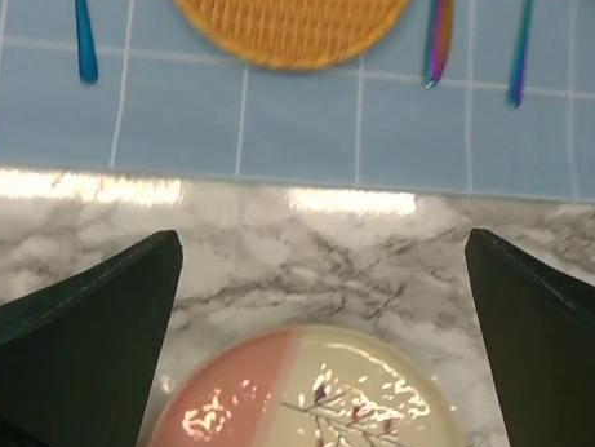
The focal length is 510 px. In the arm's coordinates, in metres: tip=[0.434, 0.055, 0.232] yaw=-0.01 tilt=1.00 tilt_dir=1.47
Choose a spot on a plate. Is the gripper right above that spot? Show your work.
Plate: at (300, 405)
Spot straight below the gripper: (293, 241)
Error right in the picture: about 0.003 m
Error up in the picture: about -0.106 m
Picture right, in the arm's axes = (cos(yaw), sin(yaw)) = (cos(-0.01), sin(-0.01)) = (1.000, -0.010)
Picture up, in the arm's axes = (-sin(yaw), cos(yaw)) = (0.010, 1.000)
Move = error right * picture right + error up * picture up = 0.003 * (1.000, -0.010) + (-0.106) * (0.010, 1.000) = (0.002, -0.106) m
Goal = tip + move = (0.434, 0.055) + (0.002, -0.106) = (0.436, -0.051) m
Length of the move = sqrt(0.002^2 + (-0.106)^2) = 0.106 m
Lined up (within 0.02 m)? 0.106 >= 0.02, so no
